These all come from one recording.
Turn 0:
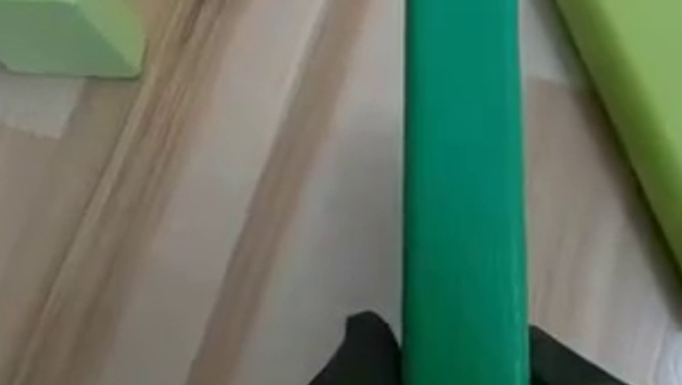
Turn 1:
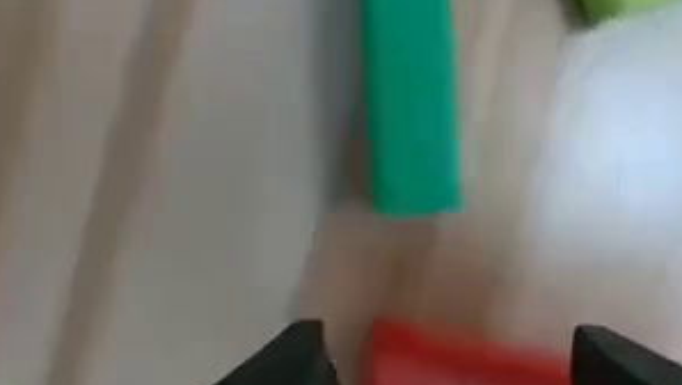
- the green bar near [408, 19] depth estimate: 12.1cm
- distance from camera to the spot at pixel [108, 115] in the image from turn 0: 15.5cm
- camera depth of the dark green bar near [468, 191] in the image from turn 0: 8.7cm
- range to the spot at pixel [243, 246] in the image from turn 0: 14.1cm
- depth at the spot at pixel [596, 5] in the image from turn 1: 13.6cm
